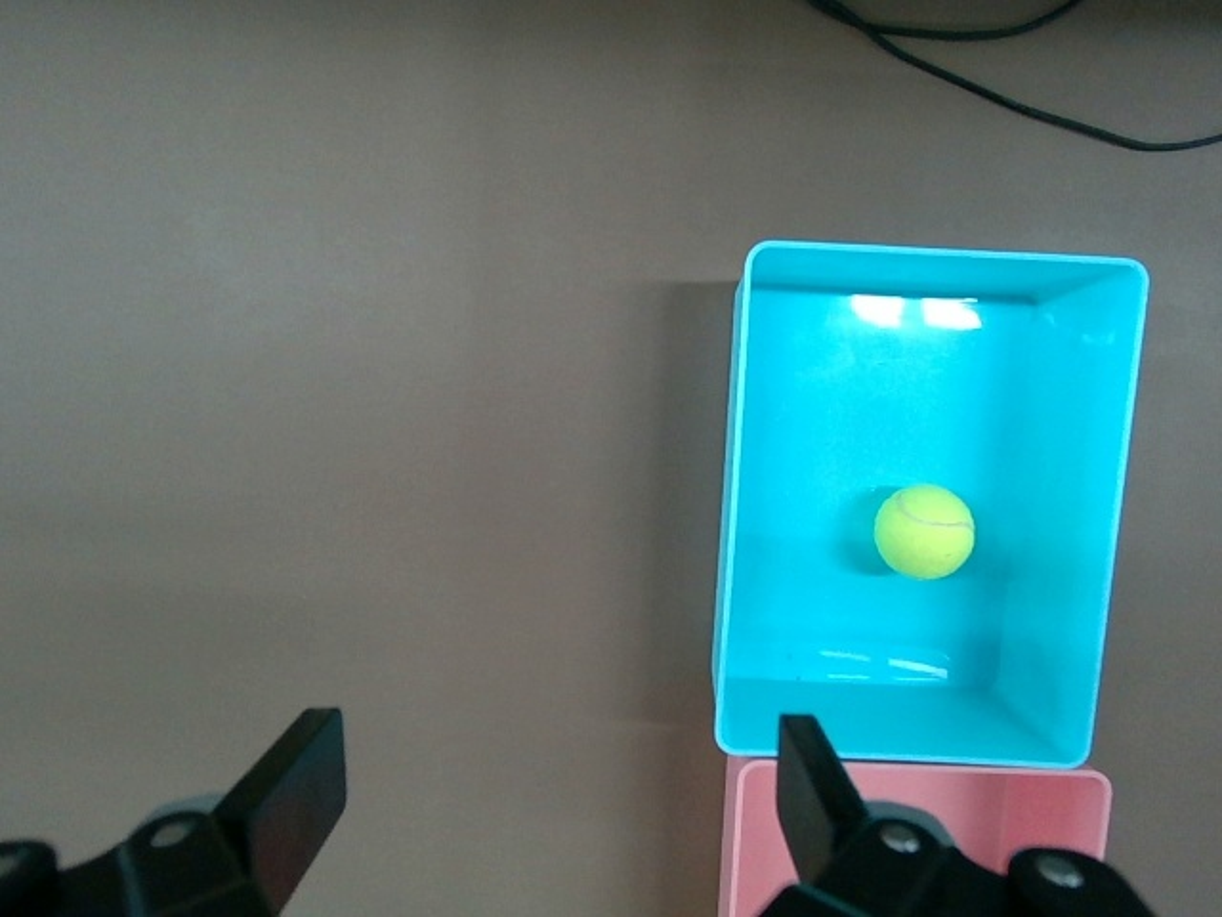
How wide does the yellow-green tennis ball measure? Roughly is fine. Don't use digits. sixty-six millimetres
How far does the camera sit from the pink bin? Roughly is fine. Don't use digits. five hundred forty millimetres
